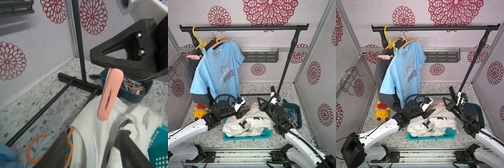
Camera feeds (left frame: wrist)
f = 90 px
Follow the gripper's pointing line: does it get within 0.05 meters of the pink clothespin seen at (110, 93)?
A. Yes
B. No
A
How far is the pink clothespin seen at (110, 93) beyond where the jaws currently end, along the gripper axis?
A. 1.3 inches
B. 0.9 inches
A
